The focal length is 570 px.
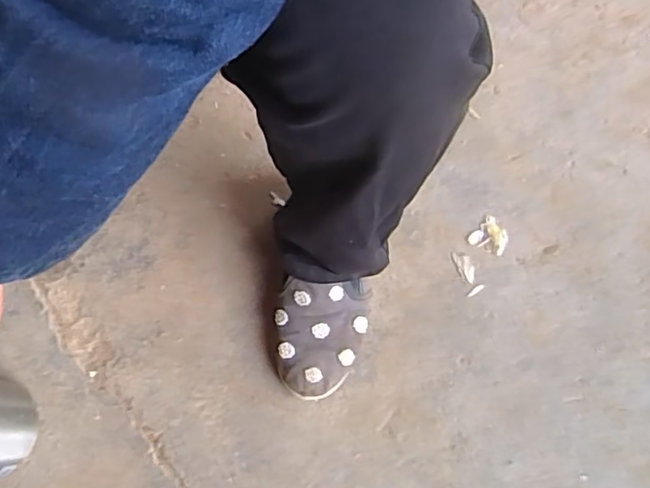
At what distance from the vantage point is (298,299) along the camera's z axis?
519mm

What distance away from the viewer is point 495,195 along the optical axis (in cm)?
63.1

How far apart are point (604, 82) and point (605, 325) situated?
0.313 metres

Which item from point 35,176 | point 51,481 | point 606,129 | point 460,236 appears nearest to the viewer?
point 35,176

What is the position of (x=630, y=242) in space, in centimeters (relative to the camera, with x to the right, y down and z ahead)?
(32.3, -0.2, 62.5)

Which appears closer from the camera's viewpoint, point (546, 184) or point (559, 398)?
point (559, 398)

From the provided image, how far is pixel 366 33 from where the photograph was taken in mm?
196

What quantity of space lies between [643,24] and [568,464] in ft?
1.828

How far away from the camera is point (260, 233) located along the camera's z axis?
59.1 cm

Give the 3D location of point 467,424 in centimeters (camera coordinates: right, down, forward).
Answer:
(12.9, 16.4, 53.3)

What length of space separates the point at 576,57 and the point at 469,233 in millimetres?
301

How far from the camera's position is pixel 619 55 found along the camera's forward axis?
73.1 cm

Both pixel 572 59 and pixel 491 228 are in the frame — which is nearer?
pixel 491 228

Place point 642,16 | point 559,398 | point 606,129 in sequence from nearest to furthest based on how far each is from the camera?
point 559,398
point 606,129
point 642,16

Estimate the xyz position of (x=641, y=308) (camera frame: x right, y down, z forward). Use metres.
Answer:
(0.317, 0.065, 0.593)

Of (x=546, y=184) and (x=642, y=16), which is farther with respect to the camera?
(x=642, y=16)

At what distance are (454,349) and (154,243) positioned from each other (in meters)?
0.319

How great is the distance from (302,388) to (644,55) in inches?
23.64

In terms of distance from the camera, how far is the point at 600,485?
0.522 m

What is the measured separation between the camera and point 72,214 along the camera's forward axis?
0.756 feet

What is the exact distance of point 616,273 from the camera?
1.981ft

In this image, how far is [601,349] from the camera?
0.572 meters

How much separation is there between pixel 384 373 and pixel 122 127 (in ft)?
1.326
